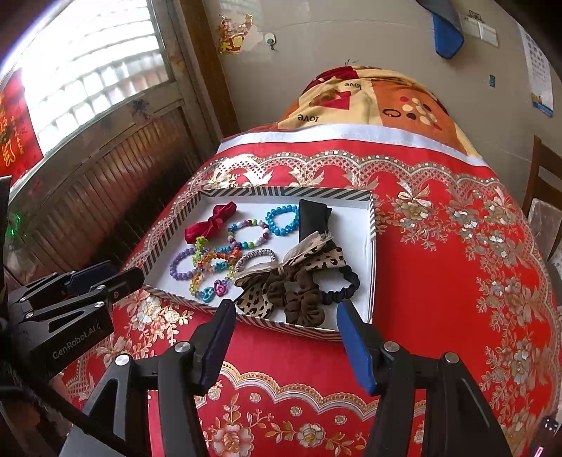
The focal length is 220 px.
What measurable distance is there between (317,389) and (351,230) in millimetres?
222

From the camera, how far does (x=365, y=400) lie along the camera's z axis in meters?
0.16

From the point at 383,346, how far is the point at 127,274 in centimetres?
17.6

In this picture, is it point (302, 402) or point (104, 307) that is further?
point (302, 402)

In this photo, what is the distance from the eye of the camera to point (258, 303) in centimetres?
25.8

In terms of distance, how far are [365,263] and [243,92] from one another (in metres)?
0.80

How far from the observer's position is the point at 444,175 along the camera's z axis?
1.082 feet

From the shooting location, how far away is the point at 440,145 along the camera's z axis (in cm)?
34.8

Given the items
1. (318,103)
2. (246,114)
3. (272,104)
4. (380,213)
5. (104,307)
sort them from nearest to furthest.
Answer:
(104,307) → (380,213) → (318,103) → (272,104) → (246,114)

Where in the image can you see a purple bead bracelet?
[183, 264]

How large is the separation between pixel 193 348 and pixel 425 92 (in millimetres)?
794

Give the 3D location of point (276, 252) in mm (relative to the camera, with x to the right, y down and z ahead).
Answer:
(-9, 4, 308)

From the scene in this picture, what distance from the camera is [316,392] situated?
181 millimetres

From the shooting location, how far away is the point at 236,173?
0.47 meters

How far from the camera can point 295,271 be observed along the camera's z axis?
24.7 cm

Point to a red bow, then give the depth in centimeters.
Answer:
[210,223], 33.9 centimeters

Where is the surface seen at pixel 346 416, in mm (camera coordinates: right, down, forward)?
(61, 161, 158)

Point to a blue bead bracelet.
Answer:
[282, 220]

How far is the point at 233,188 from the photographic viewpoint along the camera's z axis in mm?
383

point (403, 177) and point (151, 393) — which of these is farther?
point (403, 177)
